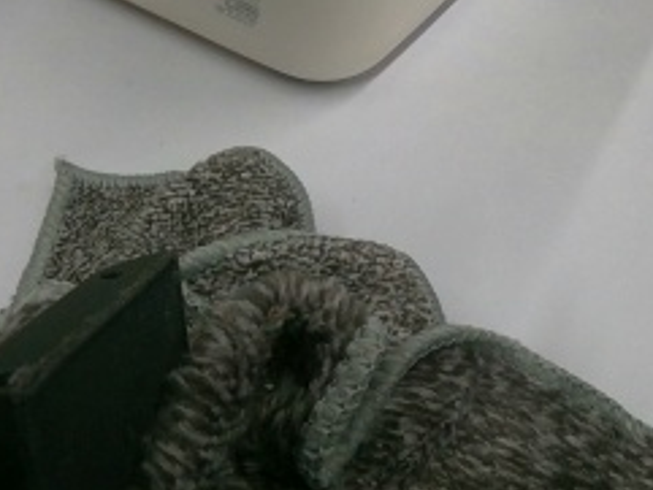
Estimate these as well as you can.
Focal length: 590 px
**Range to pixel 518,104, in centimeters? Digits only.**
23.4

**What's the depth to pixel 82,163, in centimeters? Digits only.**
22.1

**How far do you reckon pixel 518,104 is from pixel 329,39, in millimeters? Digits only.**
84

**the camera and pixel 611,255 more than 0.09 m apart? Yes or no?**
Yes.

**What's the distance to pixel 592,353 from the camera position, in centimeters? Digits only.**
17.3

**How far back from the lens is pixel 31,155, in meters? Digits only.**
0.224

